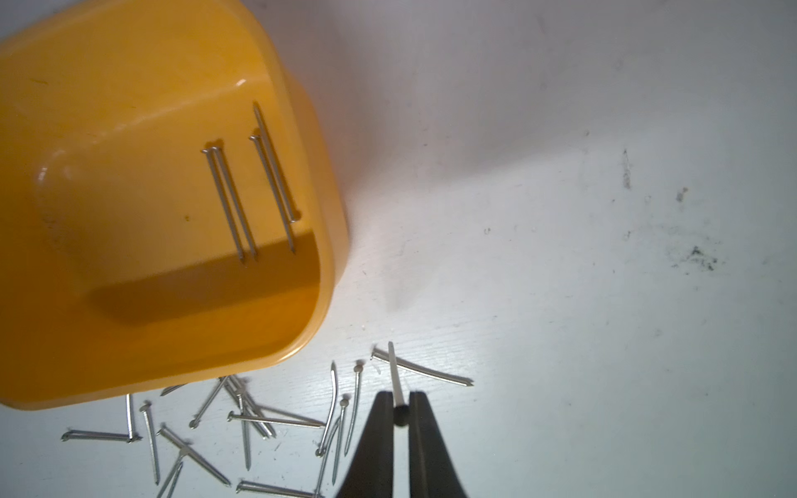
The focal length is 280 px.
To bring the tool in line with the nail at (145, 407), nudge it left.
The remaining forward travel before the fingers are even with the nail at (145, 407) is 8.6cm.
